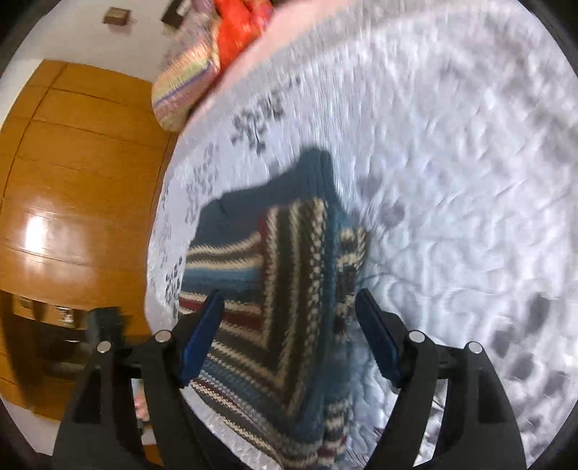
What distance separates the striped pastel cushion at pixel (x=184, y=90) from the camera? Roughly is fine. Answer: 57 cm, roughly.
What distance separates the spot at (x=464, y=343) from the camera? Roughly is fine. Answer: 10 cm, roughly.
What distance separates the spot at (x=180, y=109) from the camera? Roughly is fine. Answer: 68 cm, roughly.
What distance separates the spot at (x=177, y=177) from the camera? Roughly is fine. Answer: 68 cm, roughly.
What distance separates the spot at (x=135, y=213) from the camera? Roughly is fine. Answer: 163 cm, roughly.
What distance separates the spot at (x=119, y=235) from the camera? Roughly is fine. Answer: 151 cm, roughly.
